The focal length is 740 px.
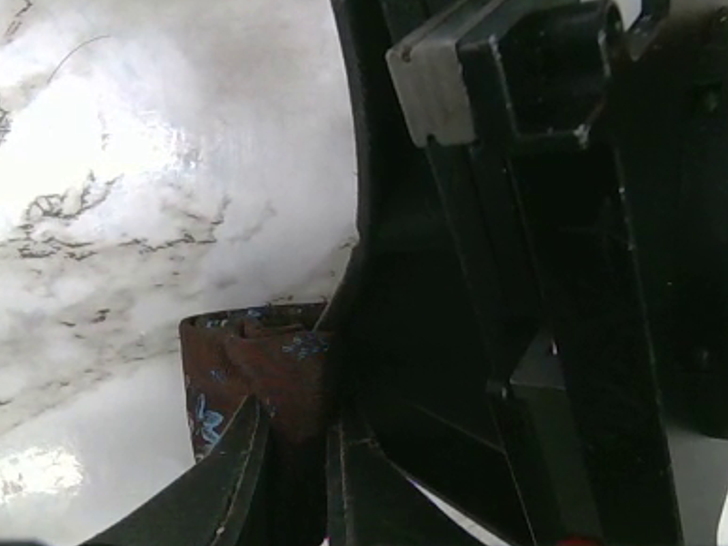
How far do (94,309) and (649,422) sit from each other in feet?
0.464

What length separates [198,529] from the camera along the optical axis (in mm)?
80

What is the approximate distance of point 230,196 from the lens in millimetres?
187

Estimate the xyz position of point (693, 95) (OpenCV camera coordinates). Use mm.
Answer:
(35, -19, 81)

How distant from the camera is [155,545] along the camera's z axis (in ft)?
0.245

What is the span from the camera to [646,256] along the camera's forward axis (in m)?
0.071

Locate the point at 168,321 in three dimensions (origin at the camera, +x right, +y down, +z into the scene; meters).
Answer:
(-0.050, 0.012, 0.185)

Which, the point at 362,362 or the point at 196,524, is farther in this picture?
the point at 362,362

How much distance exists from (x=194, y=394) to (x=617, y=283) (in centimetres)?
10.7

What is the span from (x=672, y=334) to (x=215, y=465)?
0.063 metres

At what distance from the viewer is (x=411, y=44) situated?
0.206ft

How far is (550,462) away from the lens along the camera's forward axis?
0.311ft

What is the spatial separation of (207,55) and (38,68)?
4.0 cm

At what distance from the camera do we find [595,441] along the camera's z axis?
85mm

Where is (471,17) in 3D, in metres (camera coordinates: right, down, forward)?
(0.009, -0.021, 0.064)

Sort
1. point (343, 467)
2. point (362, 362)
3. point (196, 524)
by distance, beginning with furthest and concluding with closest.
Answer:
point (362, 362), point (343, 467), point (196, 524)

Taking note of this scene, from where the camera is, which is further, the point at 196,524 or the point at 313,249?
the point at 313,249

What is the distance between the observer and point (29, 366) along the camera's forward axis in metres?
0.178

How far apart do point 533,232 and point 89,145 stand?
13.8 centimetres

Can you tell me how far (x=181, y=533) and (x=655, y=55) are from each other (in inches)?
2.69

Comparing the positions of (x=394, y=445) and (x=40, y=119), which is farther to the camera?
(x=40, y=119)

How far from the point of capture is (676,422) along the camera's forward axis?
0.082 metres

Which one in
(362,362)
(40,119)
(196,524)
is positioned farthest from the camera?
(40,119)
